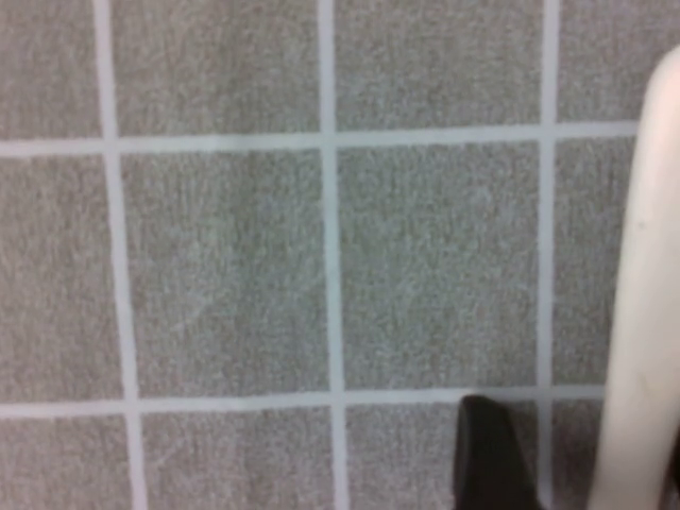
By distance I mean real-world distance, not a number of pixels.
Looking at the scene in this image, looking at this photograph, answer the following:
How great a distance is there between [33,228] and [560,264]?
104 mm

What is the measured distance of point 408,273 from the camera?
0.129m

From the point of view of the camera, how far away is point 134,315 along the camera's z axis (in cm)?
12.9

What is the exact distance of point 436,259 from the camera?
0.129 metres

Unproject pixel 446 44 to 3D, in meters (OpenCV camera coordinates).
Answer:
(0.021, -0.044, 0.126)

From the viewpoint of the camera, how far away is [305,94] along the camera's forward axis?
12.4 cm

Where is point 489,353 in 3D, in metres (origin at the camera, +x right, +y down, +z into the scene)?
(0.031, 0.017, 0.131)

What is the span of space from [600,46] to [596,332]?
0.183 feet

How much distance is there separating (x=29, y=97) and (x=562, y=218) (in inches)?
4.15

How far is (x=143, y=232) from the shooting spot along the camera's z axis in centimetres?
12.7

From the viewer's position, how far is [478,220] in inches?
5.02

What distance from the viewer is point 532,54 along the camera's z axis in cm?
12.6

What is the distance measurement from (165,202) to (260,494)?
6.3 centimetres

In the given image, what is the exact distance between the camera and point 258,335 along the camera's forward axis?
130mm

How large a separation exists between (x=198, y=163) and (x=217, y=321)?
3.2cm

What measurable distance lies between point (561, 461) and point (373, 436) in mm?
39

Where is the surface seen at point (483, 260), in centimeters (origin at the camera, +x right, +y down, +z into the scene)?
(2.9, -0.2, 12.9)

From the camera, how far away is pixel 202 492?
0.443ft
